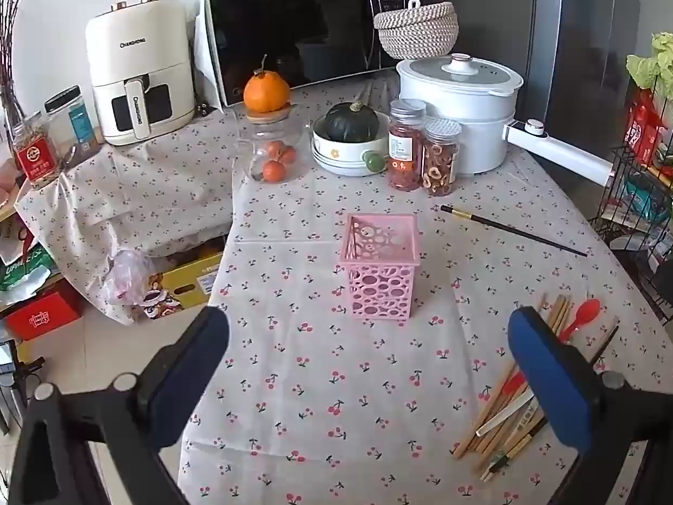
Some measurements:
Operator: On screen, must the cherry-print cloth at (x=325, y=426) move down or up to reach the pink perforated utensil holder at (x=388, y=284)?
Robot: Up
Operator: So the gripper opens to 9 cm. Is the pink perforated utensil holder at (x=388, y=284) too wide for it?
Robot: Nope
